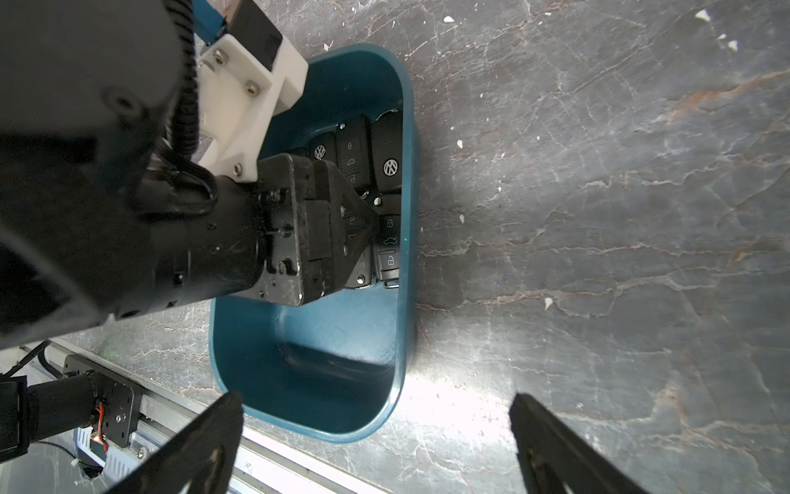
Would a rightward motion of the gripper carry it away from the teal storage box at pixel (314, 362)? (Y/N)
Y
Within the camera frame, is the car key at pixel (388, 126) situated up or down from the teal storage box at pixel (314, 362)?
up
